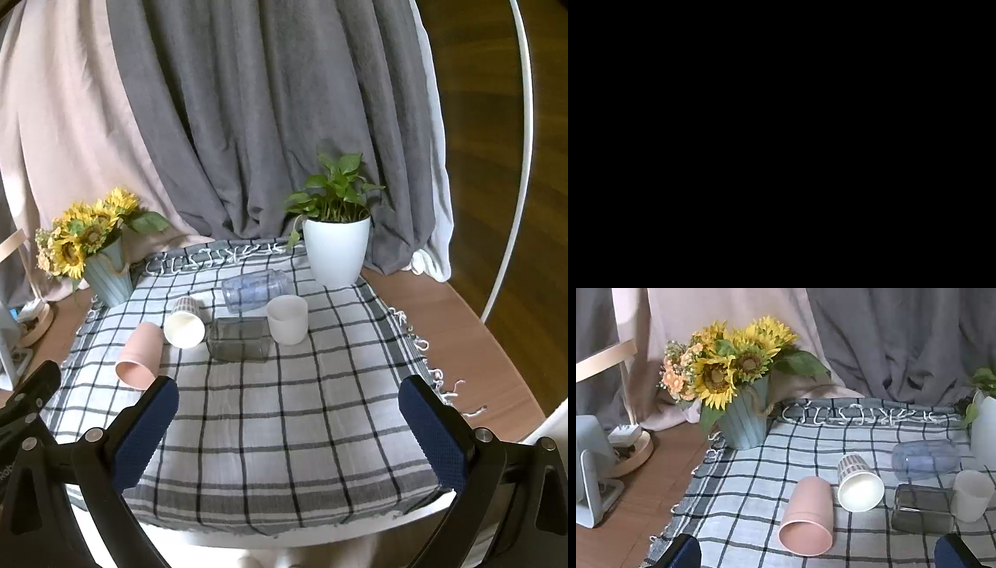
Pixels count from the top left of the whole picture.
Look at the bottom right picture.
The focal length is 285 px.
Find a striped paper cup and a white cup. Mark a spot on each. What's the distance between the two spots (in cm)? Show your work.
Striped paper cup: at (859, 483), depth ≈ 43.9 cm
White cup: at (972, 495), depth ≈ 38.4 cm
Offset in the image plane ≈ 17.0 cm
Depth offset = 43.9 - 38.4 = 5.5 cm
Straight-line distance = √(offset in the image plane² + depth offset²) = √(17.0² + 5.5²) = 17.9 cm
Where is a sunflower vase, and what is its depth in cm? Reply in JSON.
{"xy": [745, 418], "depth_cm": 57.7}
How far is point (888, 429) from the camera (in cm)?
67.3
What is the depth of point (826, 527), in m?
0.363
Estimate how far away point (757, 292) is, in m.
0.555
